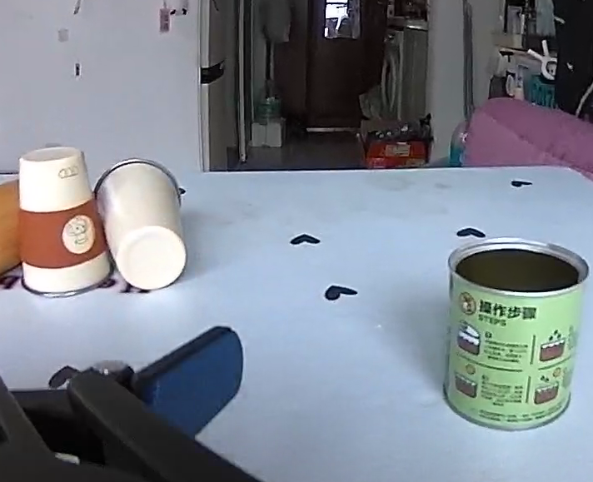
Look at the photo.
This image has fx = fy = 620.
For this image, determine the depth of the point at (276, 90).
a. 1891.0 centimeters
b. 920.7 centimeters
c. 448.2 centimeters
Answer:
c
For this image, determine the depth of the point at (34, 212).
a. 45.8 centimeters
b. 32.0 centimeters
Answer:
a
For this image, determine the depth of the point at (282, 198).
a. 110.5 centimeters
b. 43.7 centimeters
c. 27.5 centimeters
d. 69.5 centimeters
Answer:
d
For this image, determine the depth of the point at (417, 36).
a. 229.2 centimeters
b. 154.7 centimeters
c. 104.4 centimeters
d. 339.7 centimeters
Answer:
d
For this image, determine the depth of the point at (16, 345).
a. 40.1 centimeters
b. 60.2 centimeters
Answer:
a
For this image, determine the depth of the point at (216, 197).
a. 70.1 centimeters
b. 36.3 centimeters
Answer:
a
Measure how far the point at (16, 345) and the point at (417, 36) are from each other.
a. 336.5 centimeters
b. 480.6 centimeters
Answer:
a
What's the length of the vector from the point at (276, 90) to the point at (216, 197)?
a. 392.4 centimeters
b. 703.1 centimeters
Answer:
a
